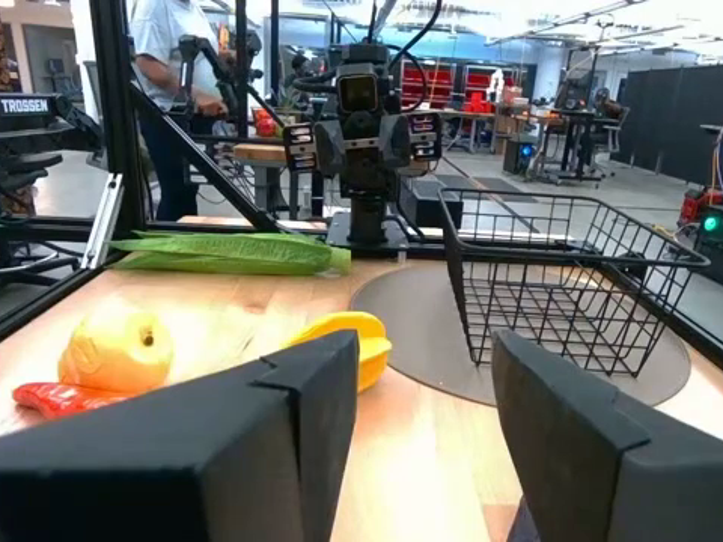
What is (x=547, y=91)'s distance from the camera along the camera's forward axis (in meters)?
4.723

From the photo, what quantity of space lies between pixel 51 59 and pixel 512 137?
3.838 meters

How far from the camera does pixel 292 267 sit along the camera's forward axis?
67.0 cm

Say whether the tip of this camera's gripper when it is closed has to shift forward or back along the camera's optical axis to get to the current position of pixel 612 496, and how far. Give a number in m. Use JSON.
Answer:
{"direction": "back", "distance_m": 0.045}

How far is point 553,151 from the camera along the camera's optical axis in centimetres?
461.7

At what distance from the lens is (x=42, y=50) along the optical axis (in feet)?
12.293

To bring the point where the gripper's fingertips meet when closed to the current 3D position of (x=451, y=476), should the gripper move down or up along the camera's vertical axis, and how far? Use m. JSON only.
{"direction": "down", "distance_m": 0.122}

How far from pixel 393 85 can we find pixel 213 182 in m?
0.300

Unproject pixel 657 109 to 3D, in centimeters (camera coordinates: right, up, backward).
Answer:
(273.1, 149.5, -431.6)

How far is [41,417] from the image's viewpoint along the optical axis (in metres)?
0.373

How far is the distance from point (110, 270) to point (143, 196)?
132mm

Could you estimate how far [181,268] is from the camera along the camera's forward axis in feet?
2.200

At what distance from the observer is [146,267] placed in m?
0.670

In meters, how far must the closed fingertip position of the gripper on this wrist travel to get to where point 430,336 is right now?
0.415

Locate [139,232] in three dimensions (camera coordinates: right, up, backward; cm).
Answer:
(-32.2, 5.6, -72.4)

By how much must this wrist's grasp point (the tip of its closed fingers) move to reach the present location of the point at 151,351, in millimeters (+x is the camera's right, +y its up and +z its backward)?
(-174, -42, -265)

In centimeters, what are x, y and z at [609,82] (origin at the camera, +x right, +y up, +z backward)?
(246.3, 187.9, -468.0)

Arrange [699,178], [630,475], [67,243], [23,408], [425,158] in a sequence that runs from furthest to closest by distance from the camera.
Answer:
[699,178] > [67,243] > [425,158] > [23,408] > [630,475]

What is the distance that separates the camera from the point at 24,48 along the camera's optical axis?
12.171 feet

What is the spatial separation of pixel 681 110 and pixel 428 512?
16.286 ft

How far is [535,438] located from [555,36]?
17.327 feet

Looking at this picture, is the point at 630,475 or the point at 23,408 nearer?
the point at 630,475

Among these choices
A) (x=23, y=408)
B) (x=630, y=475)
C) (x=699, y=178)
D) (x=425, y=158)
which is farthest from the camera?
(x=699, y=178)

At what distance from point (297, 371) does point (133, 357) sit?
12.68 inches

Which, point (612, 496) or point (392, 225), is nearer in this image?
point (612, 496)

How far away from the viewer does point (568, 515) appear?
0.251 ft
